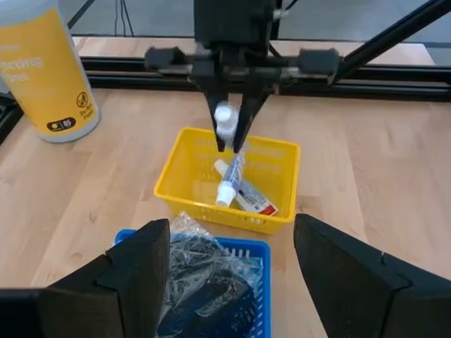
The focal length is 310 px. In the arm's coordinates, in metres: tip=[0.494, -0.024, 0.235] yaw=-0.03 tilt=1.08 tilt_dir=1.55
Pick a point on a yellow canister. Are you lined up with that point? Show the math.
Yellow canister: at (32, 66)
Going straight down, the gripper lands: below the picture
Offset right in the picture ≈ -0.223 m
Offset up in the picture ≈ 0.288 m
Picture right, in the arm's axes = (cos(yaw), sin(yaw)) = (cos(-0.03), sin(-0.03)) = (1.000, -0.030)
Picture up, in the arm's axes = (-sin(yaw), cos(yaw)) = (0.030, 1.000)
Move = offset right × picture right + offset up × picture up = -0.223 × (1.000, -0.030) + 0.288 × (0.030, 1.000) = (-0.214, 0.295) m
Target = tip + move = (0.494, -0.024) + (-0.214, 0.295) = (0.280, 0.271) m
Length of the move = √((-0.214)² + 0.295²) = 0.364 m
Lined up (within 0.02 m)? 0.364 ≥ 0.02, so no
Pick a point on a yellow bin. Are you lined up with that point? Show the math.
Yellow bin: at (182, 178)
Going straight down, the gripper lands: below the picture
Offset right in the picture ≈ -0.043 m
Offset up in the picture ≈ 0.199 m
Picture right, in the arm's axes = (cos(yaw), sin(yaw)) = (cos(-0.03), sin(-0.03)) = (1.000, -0.030)
Picture up, in the arm's axes = (-sin(yaw), cos(yaw)) = (0.030, 1.000)
Move = offset right × picture right + offset up × picture up = -0.043 × (1.000, -0.030) + 0.199 × (0.030, 1.000) = (-0.037, 0.200) m
Target = tip + move = (0.494, -0.024) + (-0.037, 0.200) = (0.457, 0.176) m
Length of the move = √((-0.037)² + 0.200²) = 0.203 m
Lined up (within 0.02 m)? 0.203 ≥ 0.02, so no
